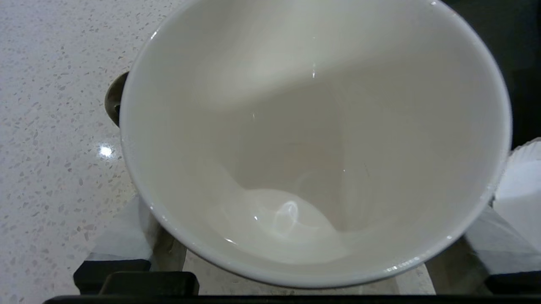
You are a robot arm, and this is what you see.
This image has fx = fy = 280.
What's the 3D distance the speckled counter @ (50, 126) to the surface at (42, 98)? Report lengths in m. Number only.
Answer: 0.034
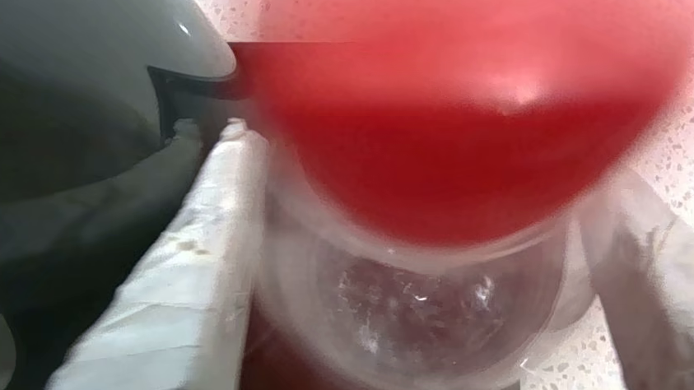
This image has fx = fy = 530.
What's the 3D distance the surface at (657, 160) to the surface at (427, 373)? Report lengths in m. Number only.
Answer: 0.143
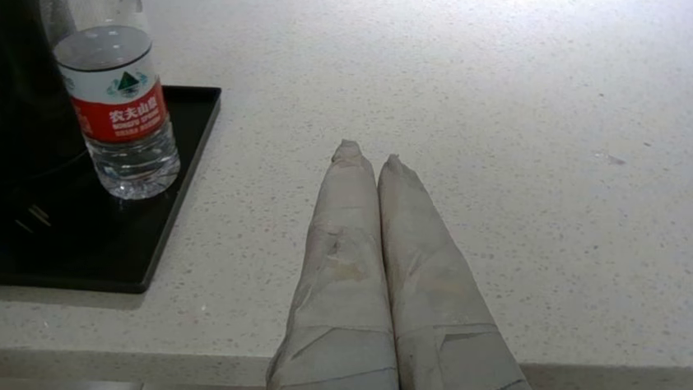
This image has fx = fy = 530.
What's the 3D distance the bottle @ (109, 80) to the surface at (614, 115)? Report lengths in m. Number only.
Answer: 0.458
